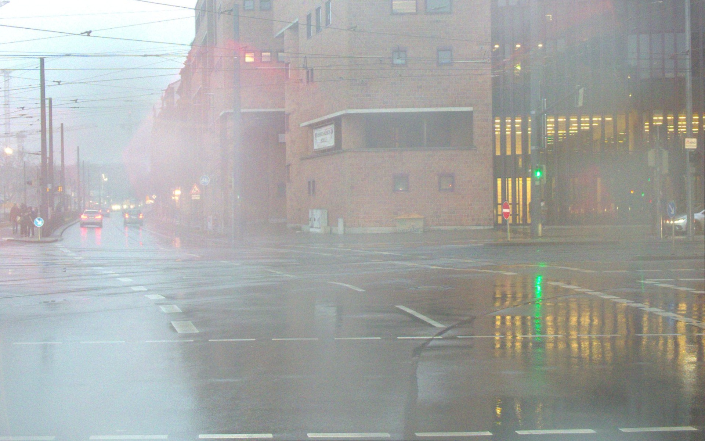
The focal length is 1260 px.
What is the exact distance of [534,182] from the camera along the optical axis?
6621 cm

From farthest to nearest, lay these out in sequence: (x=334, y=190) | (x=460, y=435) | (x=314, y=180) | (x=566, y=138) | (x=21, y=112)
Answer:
1. (x=314, y=180)
2. (x=334, y=190)
3. (x=566, y=138)
4. (x=21, y=112)
5. (x=460, y=435)

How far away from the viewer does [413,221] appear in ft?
214

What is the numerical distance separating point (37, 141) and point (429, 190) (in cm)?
2075

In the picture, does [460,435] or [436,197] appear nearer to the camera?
[460,435]

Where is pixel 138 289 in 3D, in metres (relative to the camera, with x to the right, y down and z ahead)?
(-4.00, 1.39, 23.79)

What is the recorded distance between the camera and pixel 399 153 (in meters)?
66.6

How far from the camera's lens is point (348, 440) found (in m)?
8.09

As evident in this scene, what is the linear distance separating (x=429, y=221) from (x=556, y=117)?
10.2m

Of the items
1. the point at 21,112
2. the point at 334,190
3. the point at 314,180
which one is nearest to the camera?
the point at 21,112

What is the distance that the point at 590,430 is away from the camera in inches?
339

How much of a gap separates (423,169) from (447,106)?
3523 mm

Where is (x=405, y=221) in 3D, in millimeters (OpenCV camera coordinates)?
(2928, 308, 66744)

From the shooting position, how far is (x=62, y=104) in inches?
2244

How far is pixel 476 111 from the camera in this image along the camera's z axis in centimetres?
6791

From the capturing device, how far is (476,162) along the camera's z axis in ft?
218

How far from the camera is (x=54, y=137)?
57.1 m

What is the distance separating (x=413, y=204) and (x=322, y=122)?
36.9 feet

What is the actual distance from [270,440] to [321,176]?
68.1 m

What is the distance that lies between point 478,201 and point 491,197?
0.72m

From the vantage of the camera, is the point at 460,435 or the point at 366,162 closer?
the point at 460,435

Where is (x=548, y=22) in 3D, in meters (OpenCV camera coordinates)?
(9.22, -8.95, 58.48)

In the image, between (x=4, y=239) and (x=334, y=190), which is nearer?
(x=4, y=239)
